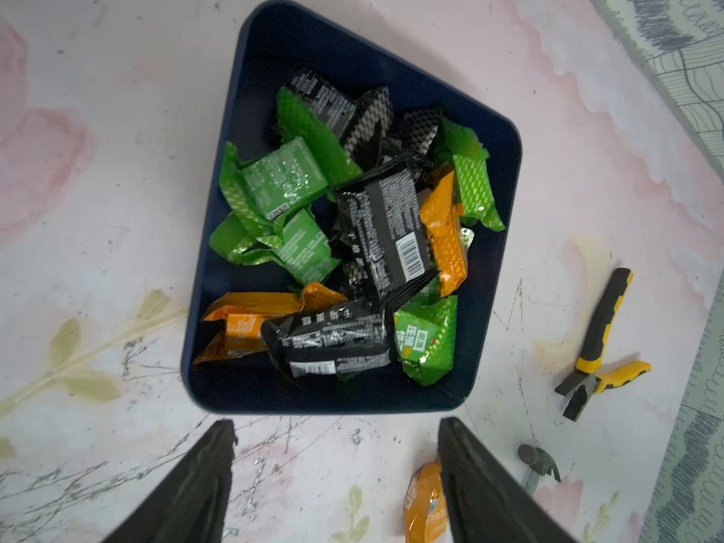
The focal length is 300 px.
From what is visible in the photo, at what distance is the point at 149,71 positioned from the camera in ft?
0.51

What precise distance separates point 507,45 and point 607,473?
1.694 ft

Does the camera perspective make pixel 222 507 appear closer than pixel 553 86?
Yes

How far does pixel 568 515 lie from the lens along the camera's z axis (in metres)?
0.42

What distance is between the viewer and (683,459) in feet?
1.86

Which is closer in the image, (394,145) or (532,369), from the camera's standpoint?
(394,145)

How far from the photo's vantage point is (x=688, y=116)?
43.0cm

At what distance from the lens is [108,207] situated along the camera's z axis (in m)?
0.15

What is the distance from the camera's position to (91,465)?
0.547 feet

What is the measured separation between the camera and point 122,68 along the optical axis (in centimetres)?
15.1

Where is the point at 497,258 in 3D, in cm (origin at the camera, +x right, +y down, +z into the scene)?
(9.1, -0.9, 21.7)

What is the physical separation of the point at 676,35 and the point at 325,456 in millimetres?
551

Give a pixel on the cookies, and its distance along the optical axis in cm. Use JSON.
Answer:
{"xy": [378, 234], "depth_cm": 16.9}

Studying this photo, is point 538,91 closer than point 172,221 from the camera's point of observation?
No

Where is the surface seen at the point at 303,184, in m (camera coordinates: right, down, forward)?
(-0.035, -0.047, 0.173)

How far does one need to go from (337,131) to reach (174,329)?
150 millimetres

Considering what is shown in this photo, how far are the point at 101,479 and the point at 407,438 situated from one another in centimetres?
22.2

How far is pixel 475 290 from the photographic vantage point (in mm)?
226
